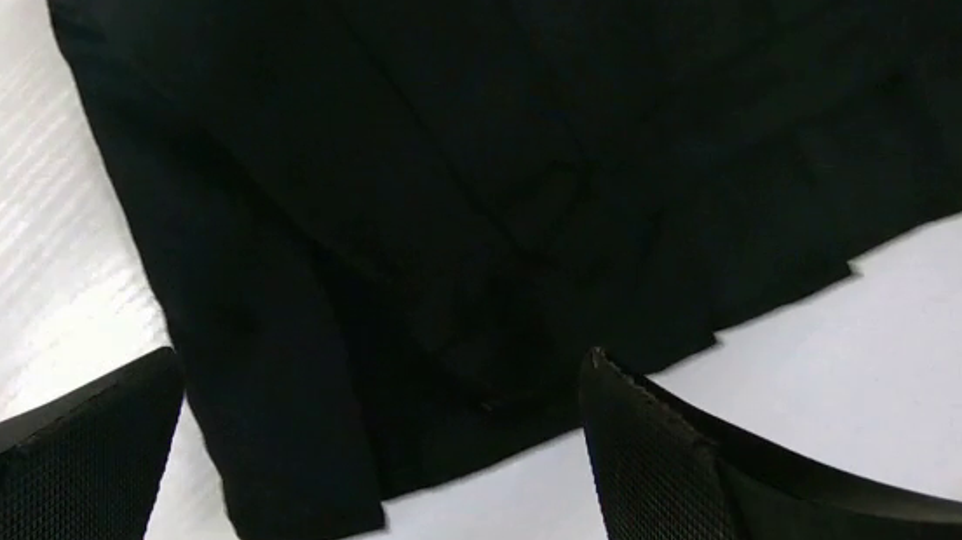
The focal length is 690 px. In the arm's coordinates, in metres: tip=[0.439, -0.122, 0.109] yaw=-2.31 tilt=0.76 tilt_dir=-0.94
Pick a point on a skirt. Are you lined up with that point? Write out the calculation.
Skirt: pixel (293, 493)
Going straight down, the gripper lands at: (345, 305)
Error right in the picture ≈ -0.016 m
Error up in the picture ≈ -0.061 m
Picture right, in the arm's axes = (cos(yaw), sin(yaw)) = (cos(-2.31), sin(-2.31)) = (-0.674, -0.739)
Picture up, in the arm's axes = (-sin(yaw), cos(yaw)) = (0.739, -0.674)
Move = error right × picture right + error up × picture up = -0.016 × (-0.674, -0.739) + (-0.061) × (0.739, -0.674) = (-0.034, 0.053) m
Target = tip + move = (0.439, -0.122) + (-0.034, 0.053) = (0.405, -0.069) m
Length of the move = √((-0.034)² + 0.053²) = 0.063 m
Lined up (within 0.02 m)? 0.063 ≥ 0.02, so no
